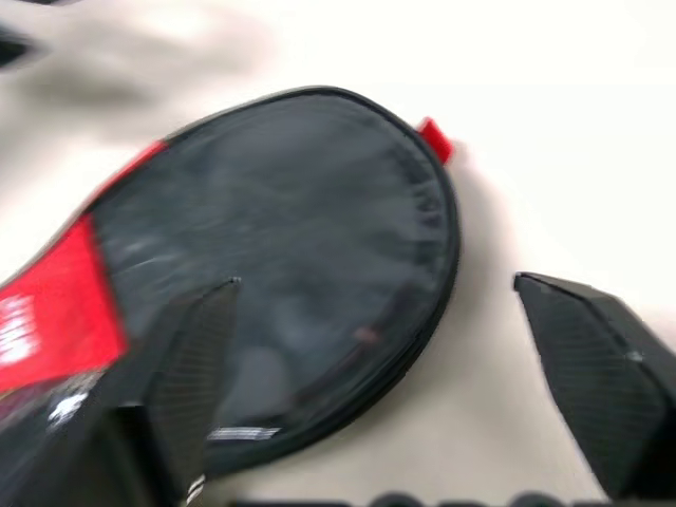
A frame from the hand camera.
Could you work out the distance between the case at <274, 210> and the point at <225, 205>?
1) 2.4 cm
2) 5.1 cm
1
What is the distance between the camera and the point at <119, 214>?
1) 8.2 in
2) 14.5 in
1
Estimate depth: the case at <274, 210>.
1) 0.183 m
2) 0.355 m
1
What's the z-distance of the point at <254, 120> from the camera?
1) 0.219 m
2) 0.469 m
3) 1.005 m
1
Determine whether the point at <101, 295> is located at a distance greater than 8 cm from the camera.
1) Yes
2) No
1
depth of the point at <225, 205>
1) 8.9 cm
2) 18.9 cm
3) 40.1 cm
2
